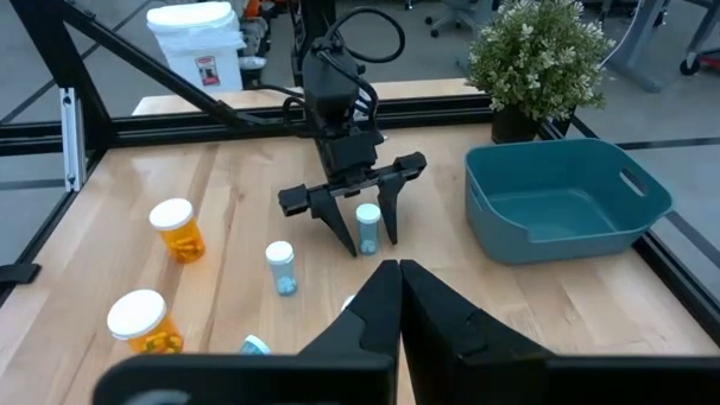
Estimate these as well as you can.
Q1. What distance is point column 44, row 88 from the camera at? Tell me briefly.
A1. Around 266.2 cm.

Q2. Quick one: point column 298, row 312 nearer the lens than point column 265, row 178? Yes or no?
A2. yes

Q3. How distant is point column 629, row 18 from point column 455, row 160? Tell me briefly.
A3. Around 378.6 cm.

Q4. Pick the farther one: point column 479, row 278 or point column 140, row 24. Answer in a sentence.
A4. It would be point column 140, row 24.

Q5. distance from point column 140, row 24 to point column 44, row 88? Answer in a sentence.
A5. It comes to 121.2 cm.

